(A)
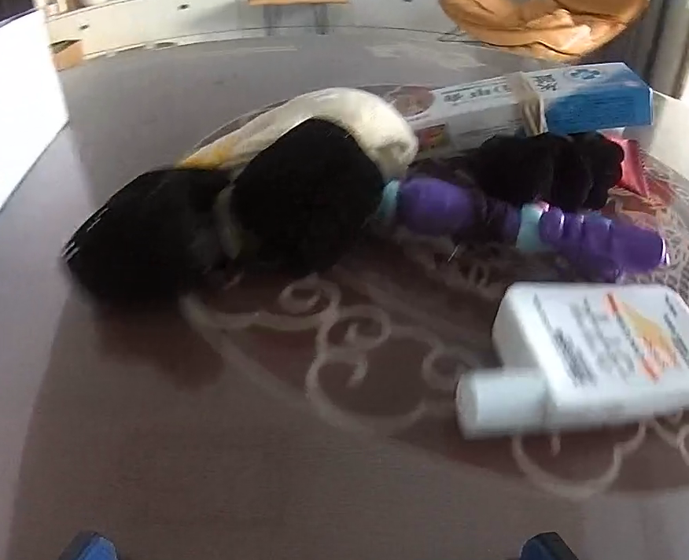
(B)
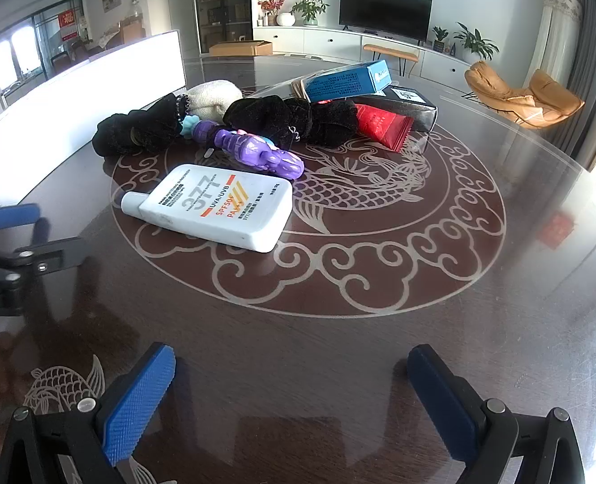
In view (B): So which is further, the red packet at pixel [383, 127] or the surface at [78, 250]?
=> the red packet at pixel [383, 127]
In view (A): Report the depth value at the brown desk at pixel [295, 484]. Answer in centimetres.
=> approximately 11.4 cm
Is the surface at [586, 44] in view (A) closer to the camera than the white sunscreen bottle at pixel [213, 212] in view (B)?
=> nope
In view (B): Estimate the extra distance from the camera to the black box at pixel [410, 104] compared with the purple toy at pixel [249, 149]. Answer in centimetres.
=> approximately 7.8 cm
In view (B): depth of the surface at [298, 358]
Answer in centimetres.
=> approximately 11.6 cm
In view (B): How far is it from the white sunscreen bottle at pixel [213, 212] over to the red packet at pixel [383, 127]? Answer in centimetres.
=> approximately 16.8 cm
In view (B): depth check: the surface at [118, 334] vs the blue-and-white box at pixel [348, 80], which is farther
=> the blue-and-white box at pixel [348, 80]
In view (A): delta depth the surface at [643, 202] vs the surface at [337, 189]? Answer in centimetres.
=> approximately 8.3 cm
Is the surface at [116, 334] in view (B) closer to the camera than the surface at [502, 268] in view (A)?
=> yep
